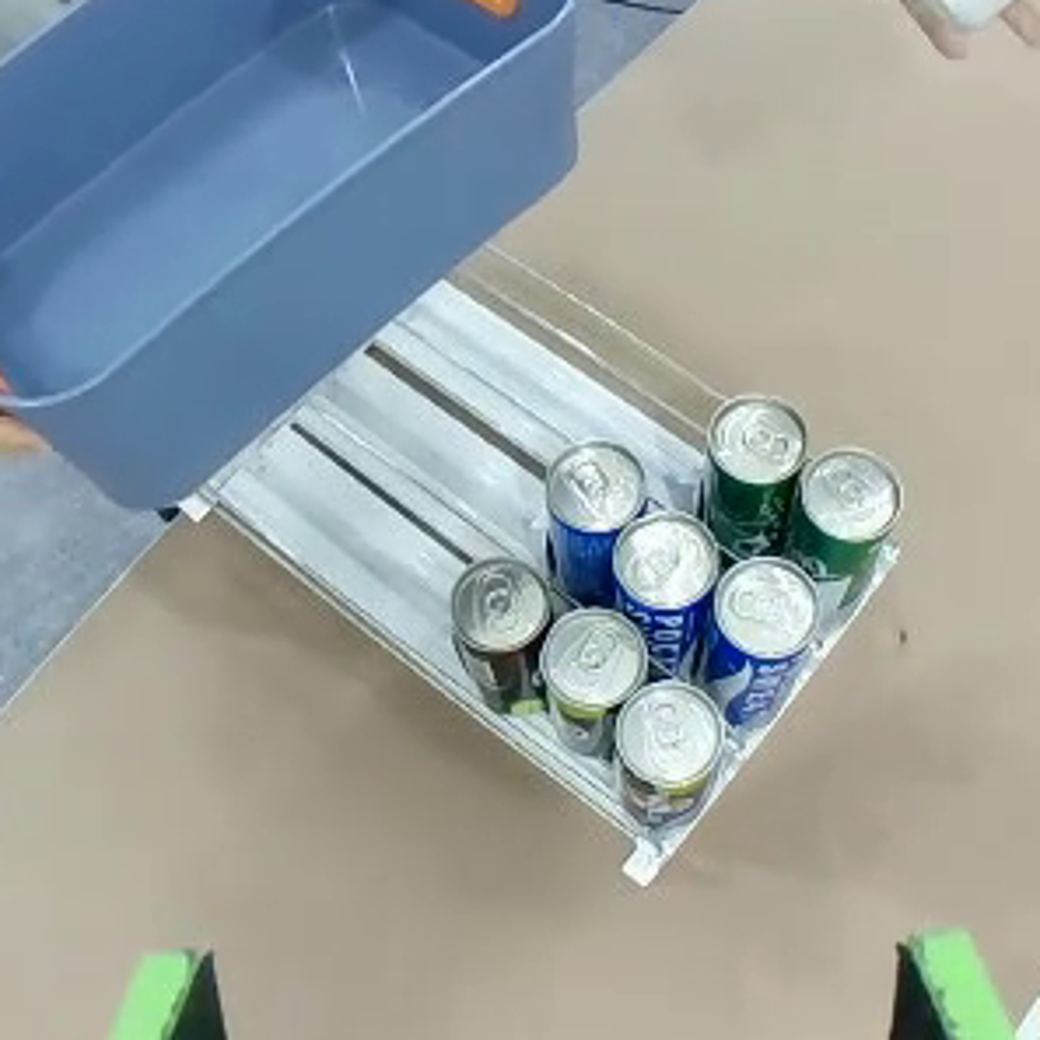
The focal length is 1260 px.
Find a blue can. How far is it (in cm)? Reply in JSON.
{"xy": [670, 562], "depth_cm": 60.7}
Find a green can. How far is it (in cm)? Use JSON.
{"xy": [754, 442], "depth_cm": 63.0}
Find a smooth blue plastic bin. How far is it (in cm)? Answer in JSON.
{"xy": [288, 117], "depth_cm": 61.0}
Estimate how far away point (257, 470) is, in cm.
78.7
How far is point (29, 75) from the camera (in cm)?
52.7
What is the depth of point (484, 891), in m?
0.691
